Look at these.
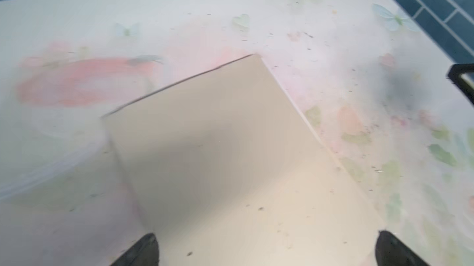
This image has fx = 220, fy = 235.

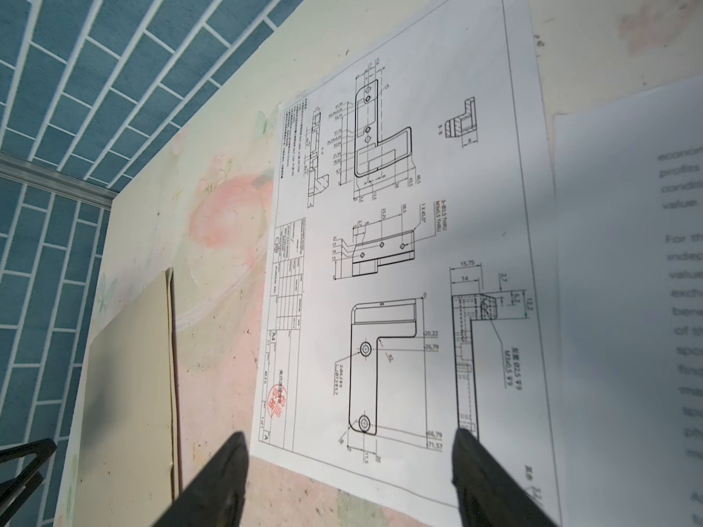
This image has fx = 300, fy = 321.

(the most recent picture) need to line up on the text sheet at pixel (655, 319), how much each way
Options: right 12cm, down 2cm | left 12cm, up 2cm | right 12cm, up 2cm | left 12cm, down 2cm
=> right 12cm, up 2cm
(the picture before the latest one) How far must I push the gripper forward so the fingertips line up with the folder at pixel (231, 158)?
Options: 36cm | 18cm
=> 18cm
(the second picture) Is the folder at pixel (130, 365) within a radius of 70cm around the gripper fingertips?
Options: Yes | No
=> Yes
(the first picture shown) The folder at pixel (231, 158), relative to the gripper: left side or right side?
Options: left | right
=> left
